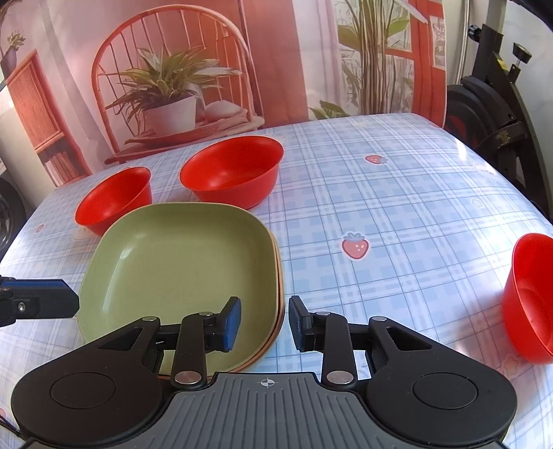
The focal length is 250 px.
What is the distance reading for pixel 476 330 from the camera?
147mm

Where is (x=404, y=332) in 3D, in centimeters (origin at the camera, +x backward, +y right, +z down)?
(-7.4, 4.7, 3.1)

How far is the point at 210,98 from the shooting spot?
556 millimetres

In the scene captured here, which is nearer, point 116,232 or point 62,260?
point 116,232

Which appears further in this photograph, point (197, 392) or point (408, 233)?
point (408, 233)

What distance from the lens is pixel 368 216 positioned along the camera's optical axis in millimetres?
253

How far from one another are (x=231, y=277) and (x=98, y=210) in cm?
26.6

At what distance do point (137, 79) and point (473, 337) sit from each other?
0.755 metres

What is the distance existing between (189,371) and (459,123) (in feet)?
2.966

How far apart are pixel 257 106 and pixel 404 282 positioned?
21.93 inches

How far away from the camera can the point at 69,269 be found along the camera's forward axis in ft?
0.930

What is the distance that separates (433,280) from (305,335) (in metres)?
0.162

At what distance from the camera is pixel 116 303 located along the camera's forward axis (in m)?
0.170

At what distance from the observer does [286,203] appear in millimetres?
289

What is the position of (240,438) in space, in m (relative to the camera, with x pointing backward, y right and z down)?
(-0.038, -0.005, 0.037)

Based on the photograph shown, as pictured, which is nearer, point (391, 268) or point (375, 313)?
point (375, 313)

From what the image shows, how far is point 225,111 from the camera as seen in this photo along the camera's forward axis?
58.5 centimetres

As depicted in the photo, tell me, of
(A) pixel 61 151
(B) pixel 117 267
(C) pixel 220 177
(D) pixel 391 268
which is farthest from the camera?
(A) pixel 61 151

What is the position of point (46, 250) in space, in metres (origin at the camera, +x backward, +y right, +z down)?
(-0.331, -0.378, 0.017)

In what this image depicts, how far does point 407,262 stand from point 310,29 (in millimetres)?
545

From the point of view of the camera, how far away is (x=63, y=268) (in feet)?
0.946

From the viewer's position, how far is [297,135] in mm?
413

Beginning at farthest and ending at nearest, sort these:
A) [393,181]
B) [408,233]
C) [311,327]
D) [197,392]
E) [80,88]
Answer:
[80,88] → [393,181] → [408,233] → [311,327] → [197,392]
